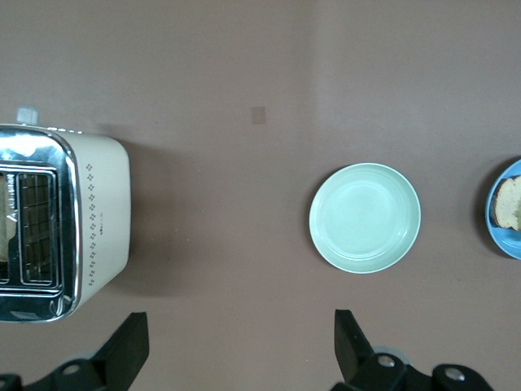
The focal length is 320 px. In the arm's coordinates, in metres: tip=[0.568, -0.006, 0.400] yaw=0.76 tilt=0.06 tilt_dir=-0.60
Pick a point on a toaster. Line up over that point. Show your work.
Toaster: pixel (66, 178)
Spot straight below the gripper: (254, 200)
Error right in the image: about -0.222 m
Error up in the image: about 0.058 m
Image right, in the arm's axes = (cos(yaw), sin(yaw)) = (cos(0.76), sin(0.76)) = (0.725, 0.689)
Image up, in the arm's axes = (-sin(yaw), cos(yaw)) = (-0.689, 0.725)
Move = error right * image right + error up * image up = -0.222 * (0.725, 0.689) + 0.058 * (-0.689, 0.725) = (-0.201, -0.111) m
Target = tip + move = (0.568, -0.006) + (-0.201, -0.111) = (0.367, -0.117) m
Length of the move = sqrt((-0.201)^2 + (-0.111)^2) = 0.230 m
Lined up before moving (within 0.02 m)? 0.230 >= 0.02, so no
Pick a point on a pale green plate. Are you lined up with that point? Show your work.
Pale green plate: pixel (364, 213)
Spot straight below the gripper: (254, 200)
Error right in the image: about 0.197 m
Error up in the image: about -0.028 m
Image right, in the arm's axes = (cos(yaw), sin(yaw)) = (cos(0.76), sin(0.76)) = (0.725, 0.689)
Image up, in the arm's axes = (-sin(yaw), cos(yaw)) = (-0.689, 0.725)
Move = error right * image right + error up * image up = 0.197 * (0.725, 0.689) + (-0.028) * (-0.689, 0.725) = (0.162, 0.115) m
Target = tip + move = (0.568, -0.006) + (0.162, 0.115) = (0.730, 0.109) m
Length of the move = sqrt(0.162^2 + 0.115^2) = 0.199 m
Lined up (within 0.02 m)? 0.199 >= 0.02, so no
